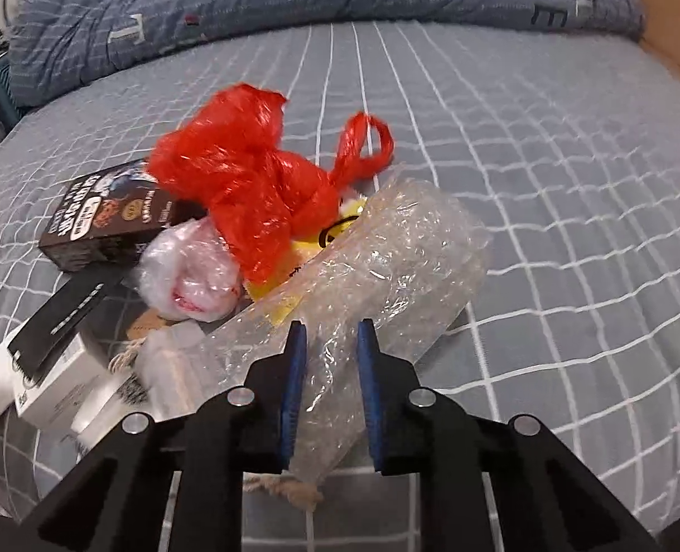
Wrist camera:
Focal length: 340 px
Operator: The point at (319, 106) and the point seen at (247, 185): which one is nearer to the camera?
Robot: the point seen at (247, 185)
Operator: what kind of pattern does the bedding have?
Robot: a grid of white lines on grey
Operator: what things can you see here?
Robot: there's a red plastic bag, clear bubble wrap, a balled-up whitish plastic bag, something yellow, a dark printed box, a white box, a black tag and some rope on grey checked bedding.
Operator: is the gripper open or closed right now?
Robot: open, with a gap between the jaws
